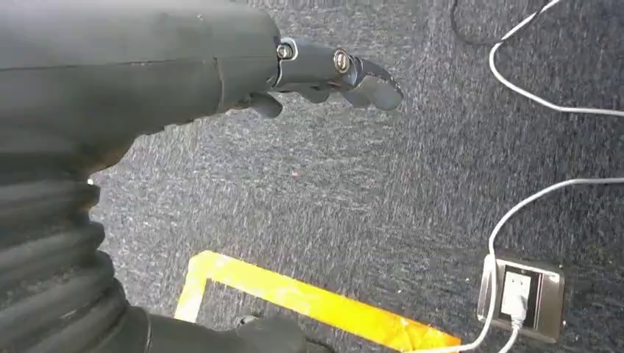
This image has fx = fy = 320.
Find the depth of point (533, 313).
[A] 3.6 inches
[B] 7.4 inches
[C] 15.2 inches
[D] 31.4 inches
C
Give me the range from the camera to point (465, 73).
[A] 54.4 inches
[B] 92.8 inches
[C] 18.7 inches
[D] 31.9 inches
C
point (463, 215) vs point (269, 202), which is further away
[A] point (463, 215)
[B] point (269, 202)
B
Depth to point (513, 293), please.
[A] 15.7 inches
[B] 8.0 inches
A
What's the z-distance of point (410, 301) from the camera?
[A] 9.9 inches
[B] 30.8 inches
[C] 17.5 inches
C
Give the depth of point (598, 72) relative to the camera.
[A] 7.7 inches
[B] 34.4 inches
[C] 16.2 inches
C
